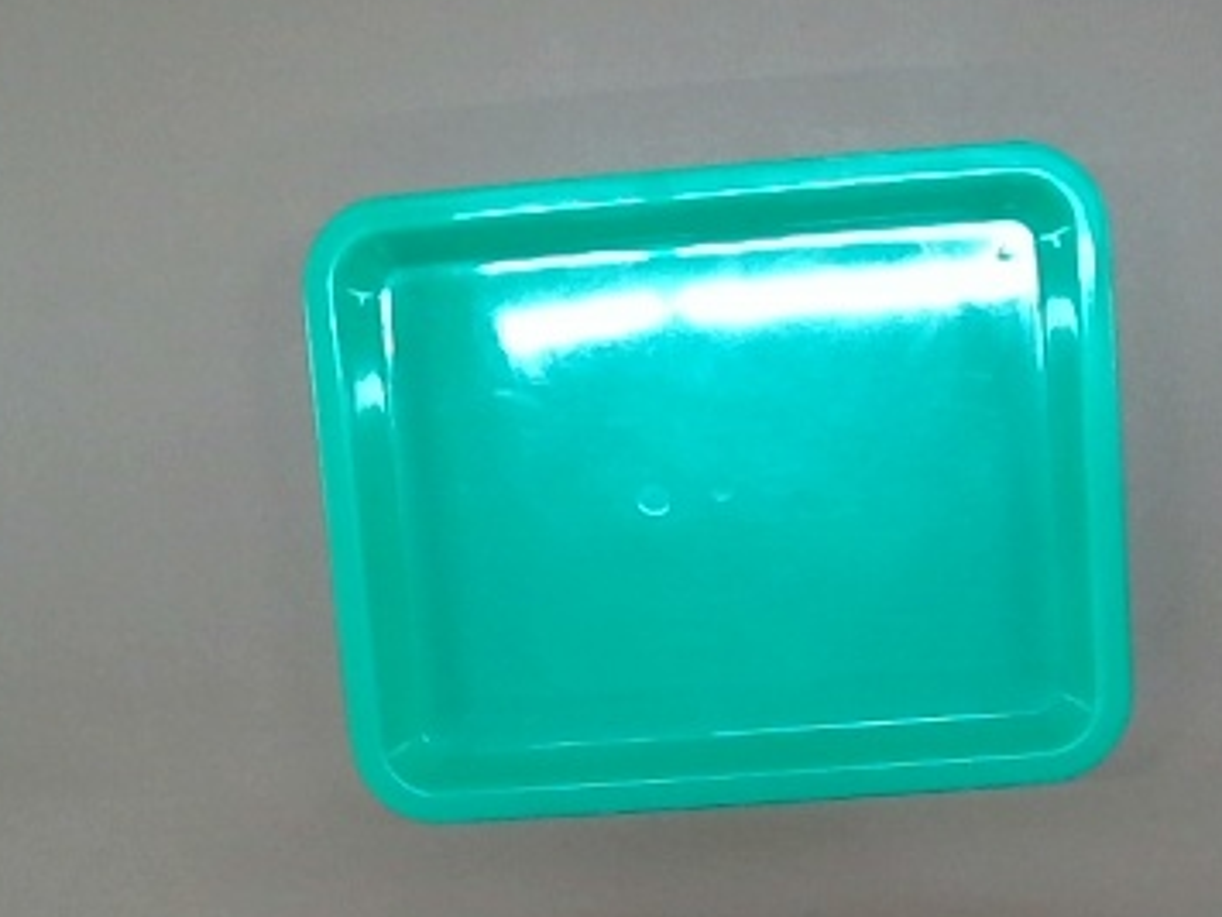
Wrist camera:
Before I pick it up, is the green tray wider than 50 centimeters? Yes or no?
No.
